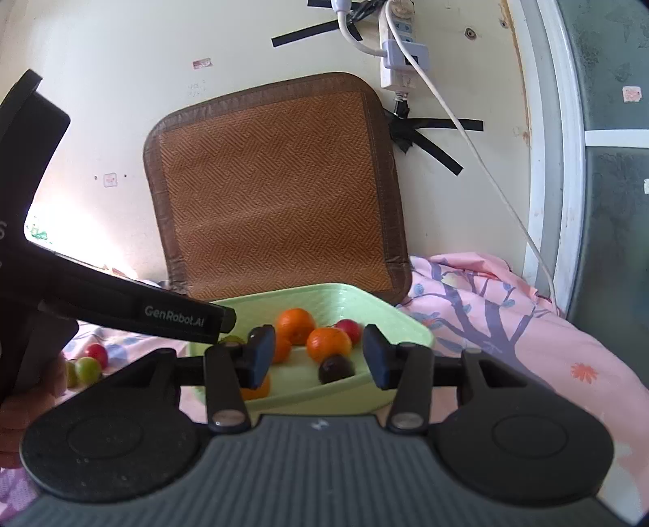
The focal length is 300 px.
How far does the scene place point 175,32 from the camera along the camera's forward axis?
367 millimetres

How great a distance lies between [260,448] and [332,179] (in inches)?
15.77

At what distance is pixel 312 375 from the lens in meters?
0.247

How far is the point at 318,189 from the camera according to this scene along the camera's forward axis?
42.2 centimetres

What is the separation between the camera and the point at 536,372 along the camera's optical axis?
20.8cm

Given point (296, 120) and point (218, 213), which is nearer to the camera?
point (296, 120)

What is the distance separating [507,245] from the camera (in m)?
0.460

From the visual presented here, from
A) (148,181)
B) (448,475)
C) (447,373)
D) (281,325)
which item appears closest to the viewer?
(448,475)

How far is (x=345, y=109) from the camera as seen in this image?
0.392 m

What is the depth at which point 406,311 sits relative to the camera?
373 mm

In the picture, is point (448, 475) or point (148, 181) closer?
point (448, 475)

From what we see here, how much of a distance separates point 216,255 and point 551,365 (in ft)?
1.519

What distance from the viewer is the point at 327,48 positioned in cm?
38.1

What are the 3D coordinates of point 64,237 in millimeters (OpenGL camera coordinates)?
(-487, 45, -430)

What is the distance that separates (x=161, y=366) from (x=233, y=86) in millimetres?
450

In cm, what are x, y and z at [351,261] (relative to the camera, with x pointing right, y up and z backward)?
(5.0, -0.1, -44.9)

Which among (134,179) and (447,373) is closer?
(447,373)

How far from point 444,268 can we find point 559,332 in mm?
203

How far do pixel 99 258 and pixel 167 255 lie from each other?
6.92 inches

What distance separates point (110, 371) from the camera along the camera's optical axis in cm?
24.3

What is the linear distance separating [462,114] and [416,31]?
0.160 metres

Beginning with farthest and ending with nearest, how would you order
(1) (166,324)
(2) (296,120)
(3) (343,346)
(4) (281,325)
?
(2) (296,120) → (4) (281,325) → (3) (343,346) → (1) (166,324)

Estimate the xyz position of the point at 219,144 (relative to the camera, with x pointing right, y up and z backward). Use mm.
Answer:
(-147, 173, -410)
